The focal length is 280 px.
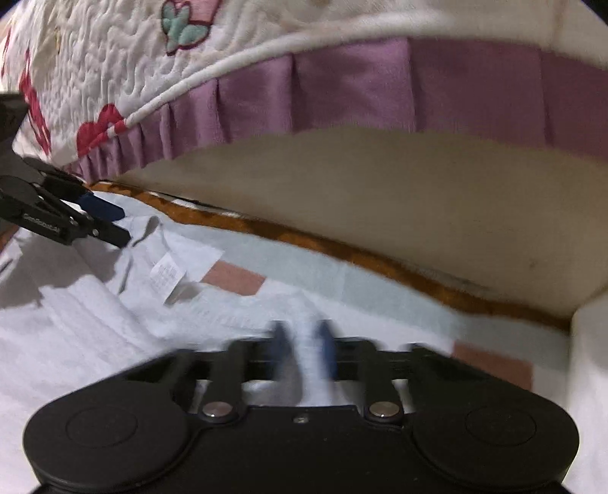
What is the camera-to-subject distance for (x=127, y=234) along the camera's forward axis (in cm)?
24.0

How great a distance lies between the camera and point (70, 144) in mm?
311

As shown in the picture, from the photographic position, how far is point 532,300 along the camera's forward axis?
176 millimetres

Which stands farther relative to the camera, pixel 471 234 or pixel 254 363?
pixel 471 234

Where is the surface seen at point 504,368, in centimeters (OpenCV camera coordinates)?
(13.8, 7.0, 14.4)

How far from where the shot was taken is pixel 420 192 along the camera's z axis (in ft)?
0.537

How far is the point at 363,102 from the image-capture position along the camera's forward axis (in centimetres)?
12.5

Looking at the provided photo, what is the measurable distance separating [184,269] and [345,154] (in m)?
0.150

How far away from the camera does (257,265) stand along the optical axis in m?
0.215

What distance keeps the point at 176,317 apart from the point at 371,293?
0.138 m

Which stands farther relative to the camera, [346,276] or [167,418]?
[346,276]

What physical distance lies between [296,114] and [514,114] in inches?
4.68

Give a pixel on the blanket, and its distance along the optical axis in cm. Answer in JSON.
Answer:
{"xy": [289, 266], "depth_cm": 21.3}

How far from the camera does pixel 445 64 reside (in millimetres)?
91

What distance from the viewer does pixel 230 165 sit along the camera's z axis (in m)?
0.214

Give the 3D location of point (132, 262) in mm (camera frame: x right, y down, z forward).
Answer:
(-149, -1, 223)

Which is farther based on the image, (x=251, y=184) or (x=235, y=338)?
(x=251, y=184)

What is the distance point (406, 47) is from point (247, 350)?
5.68 inches
